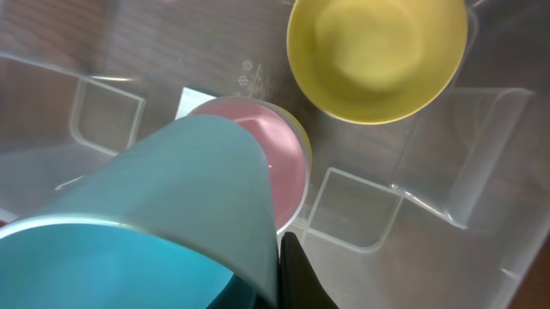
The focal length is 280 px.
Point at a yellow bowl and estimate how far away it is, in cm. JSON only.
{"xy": [375, 50], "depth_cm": 24.1}
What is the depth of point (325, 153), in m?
0.275
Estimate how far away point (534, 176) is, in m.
0.252
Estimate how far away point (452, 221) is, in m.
0.267
